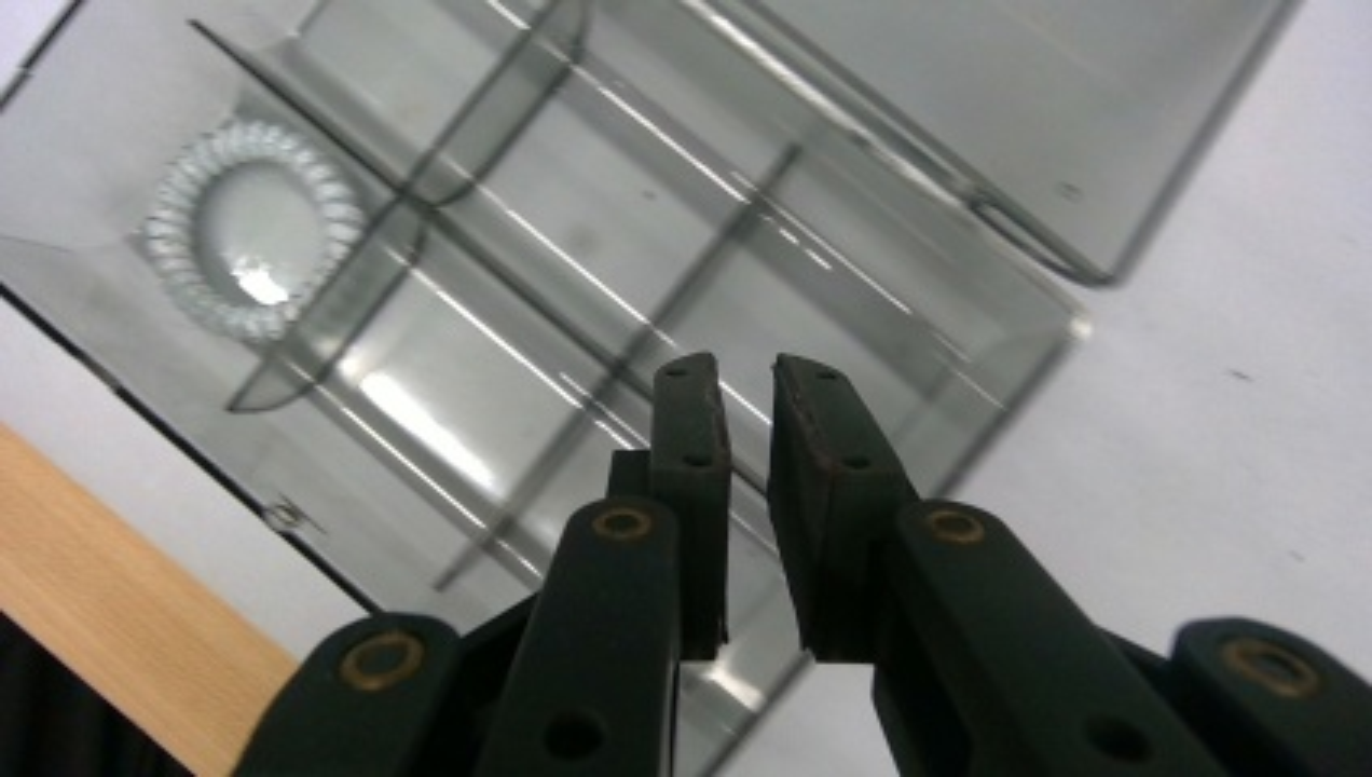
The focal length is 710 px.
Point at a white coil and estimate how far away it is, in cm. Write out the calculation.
Position in the image: (244, 140)
Opposite edges: (183, 306), (309, 146)
Apparent size = sqrt((309 - 183)^2 + (306 - 146)^2) = 204 px
Actual size ≈ 5.0 cm
Depth = focal length * actual size / apparent size = 710 * 5.0 / 204 = 17.4 cm
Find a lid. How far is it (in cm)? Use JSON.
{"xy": [1050, 105], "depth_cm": 16.4}
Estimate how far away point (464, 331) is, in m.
0.170
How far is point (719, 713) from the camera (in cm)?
16.6
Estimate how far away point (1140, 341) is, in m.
0.163
